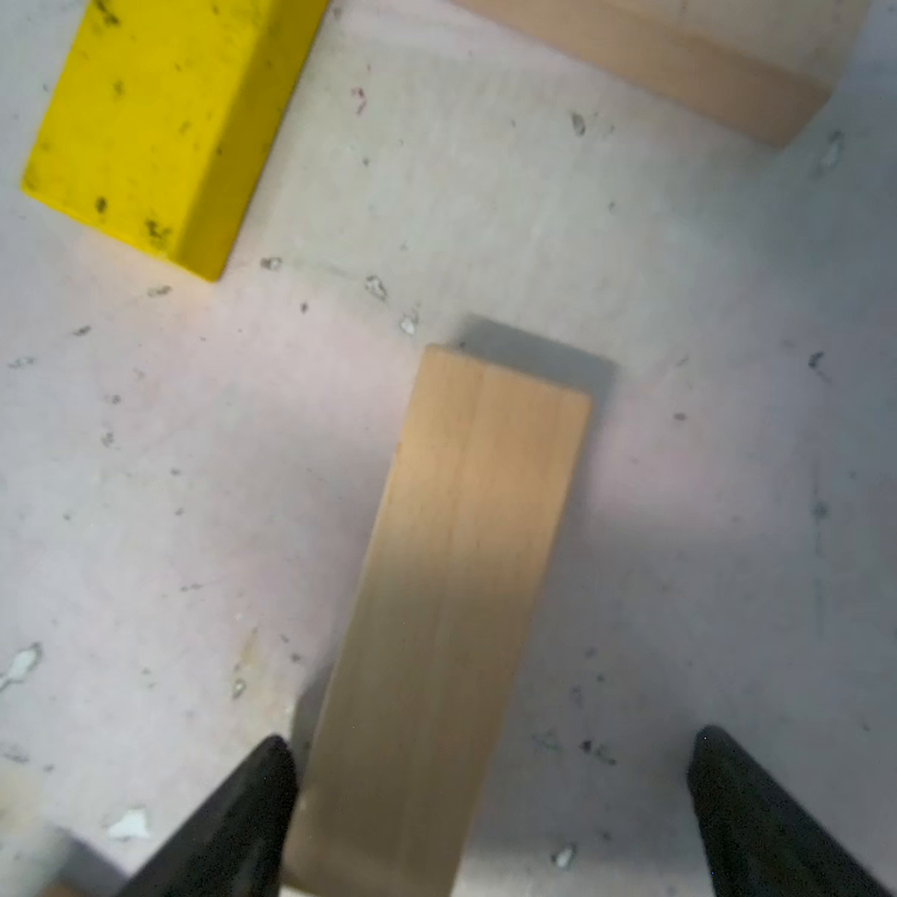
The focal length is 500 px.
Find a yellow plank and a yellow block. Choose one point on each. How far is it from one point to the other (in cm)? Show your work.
Yellow plank: pixel (485, 459), depth ≈ 8.3 cm
Yellow block: pixel (182, 72), depth ≈ 8.6 cm
Offset across the image ≈ 8.1 cm
Depth offset = 8.6 - 8.3 = 0.3 cm
Straight-line distance = √(offset across the image² + depth offset²) = √(8.1² + 0.3²) = 8.1 cm
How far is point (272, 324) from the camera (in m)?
0.101
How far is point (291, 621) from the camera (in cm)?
10.1
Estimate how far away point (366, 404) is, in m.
0.100
